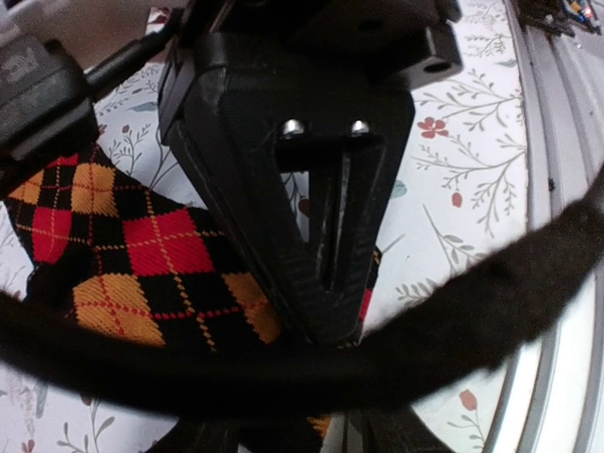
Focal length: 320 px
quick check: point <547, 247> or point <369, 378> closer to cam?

point <369, 378>

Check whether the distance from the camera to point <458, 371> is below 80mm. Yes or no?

No.

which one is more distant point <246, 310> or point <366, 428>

point <246, 310>

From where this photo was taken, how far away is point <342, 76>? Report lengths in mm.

76

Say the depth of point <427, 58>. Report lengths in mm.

67

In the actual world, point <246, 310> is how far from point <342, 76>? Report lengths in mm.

83

